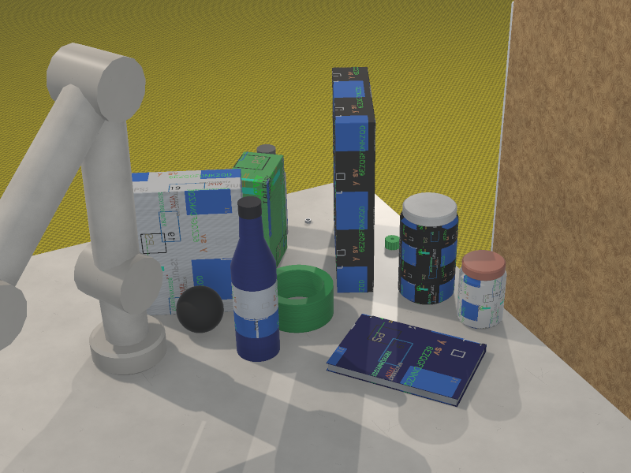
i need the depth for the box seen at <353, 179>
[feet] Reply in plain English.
From the lens, the box seen at <353, 179> is about 4.5 ft away.

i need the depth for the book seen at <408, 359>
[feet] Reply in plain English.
From the lens, the book seen at <408, 359> is about 4.3 ft away.

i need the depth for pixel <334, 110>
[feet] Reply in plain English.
From the lens, pixel <334, 110> is about 4.5 ft away.

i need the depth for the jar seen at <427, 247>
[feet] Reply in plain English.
From the lens, the jar seen at <427, 247> is about 4.5 ft away.

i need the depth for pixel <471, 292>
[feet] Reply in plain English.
From the lens, pixel <471, 292> is about 4.4 ft away.

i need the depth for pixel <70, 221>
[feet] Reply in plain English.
From the lens, pixel <70, 221> is about 10.5 ft away.

